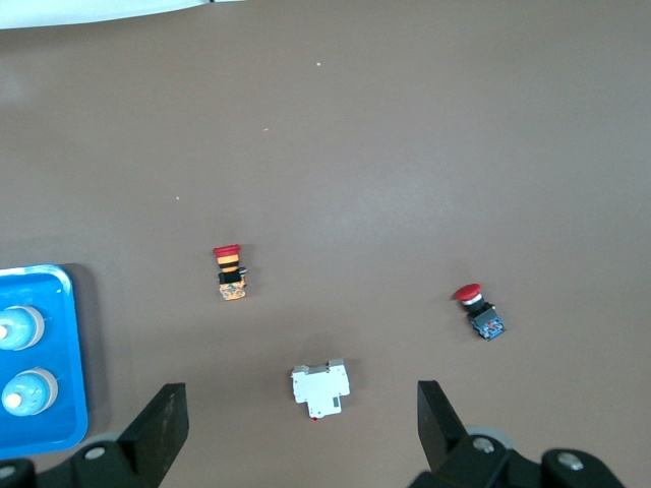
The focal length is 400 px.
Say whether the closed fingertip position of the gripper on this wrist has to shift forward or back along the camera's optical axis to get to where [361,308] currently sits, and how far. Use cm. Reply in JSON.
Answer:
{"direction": "forward", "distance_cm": 42.5}

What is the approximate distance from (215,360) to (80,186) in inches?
13.00

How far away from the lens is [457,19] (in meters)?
0.59

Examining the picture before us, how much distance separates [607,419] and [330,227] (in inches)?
20.06

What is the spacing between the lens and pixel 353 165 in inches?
23.26

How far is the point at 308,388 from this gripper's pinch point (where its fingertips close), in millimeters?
412

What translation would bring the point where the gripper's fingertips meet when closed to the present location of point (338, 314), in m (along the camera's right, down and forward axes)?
(0.026, 0.043, 0.424)

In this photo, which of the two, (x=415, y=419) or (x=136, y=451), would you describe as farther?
(x=415, y=419)

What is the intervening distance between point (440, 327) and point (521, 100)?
0.37 metres

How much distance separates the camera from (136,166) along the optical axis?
0.59 metres

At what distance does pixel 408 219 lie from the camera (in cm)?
59.1

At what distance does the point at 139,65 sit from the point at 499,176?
56.9 cm

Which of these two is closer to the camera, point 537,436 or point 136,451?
point 136,451

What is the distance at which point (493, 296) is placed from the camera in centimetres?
59.0

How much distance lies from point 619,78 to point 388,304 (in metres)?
0.49

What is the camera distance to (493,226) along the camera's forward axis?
591 mm

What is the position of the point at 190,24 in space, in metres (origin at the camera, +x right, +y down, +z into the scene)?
(-0.208, -0.335, 0.591)

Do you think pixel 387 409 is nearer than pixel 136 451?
No

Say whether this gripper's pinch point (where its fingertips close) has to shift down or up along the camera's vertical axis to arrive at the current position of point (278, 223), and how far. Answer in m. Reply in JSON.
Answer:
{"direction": "up", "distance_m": 0.093}

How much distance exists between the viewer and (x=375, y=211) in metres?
0.59

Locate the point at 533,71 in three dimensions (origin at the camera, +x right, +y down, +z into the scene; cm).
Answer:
(31.3, -26.5, 59.4)

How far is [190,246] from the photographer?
58.7 centimetres

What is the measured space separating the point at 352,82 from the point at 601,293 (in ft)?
1.62

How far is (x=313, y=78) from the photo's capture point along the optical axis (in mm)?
592

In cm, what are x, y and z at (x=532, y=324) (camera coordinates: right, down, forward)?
(30.9, 12.0, 58.9)
